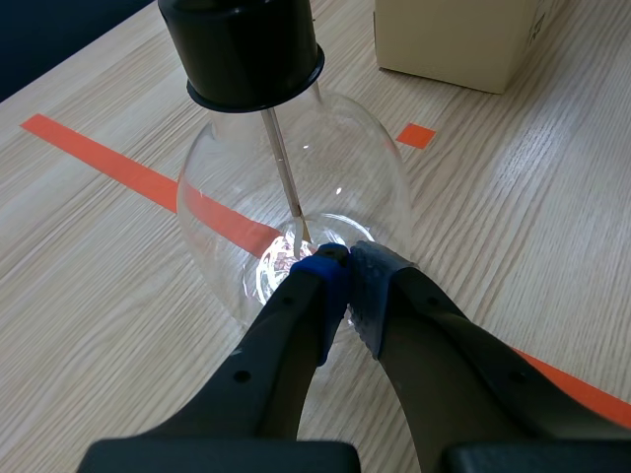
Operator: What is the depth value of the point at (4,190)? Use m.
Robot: approx. 0.292 metres
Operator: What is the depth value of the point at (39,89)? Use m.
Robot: approx. 0.376 metres
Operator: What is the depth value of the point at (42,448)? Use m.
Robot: approx. 0.175 metres
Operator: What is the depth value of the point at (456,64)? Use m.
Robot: approx. 0.257 metres
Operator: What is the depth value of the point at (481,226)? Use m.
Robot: approx. 0.202 metres
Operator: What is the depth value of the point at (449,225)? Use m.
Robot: approx. 0.206 metres
